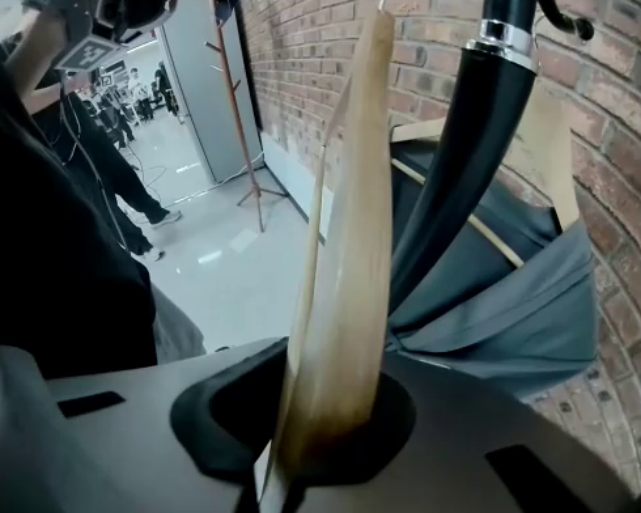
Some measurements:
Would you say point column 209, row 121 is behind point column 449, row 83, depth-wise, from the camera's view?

Yes

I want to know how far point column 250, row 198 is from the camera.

1514 millimetres

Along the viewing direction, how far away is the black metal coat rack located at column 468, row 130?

103 millimetres

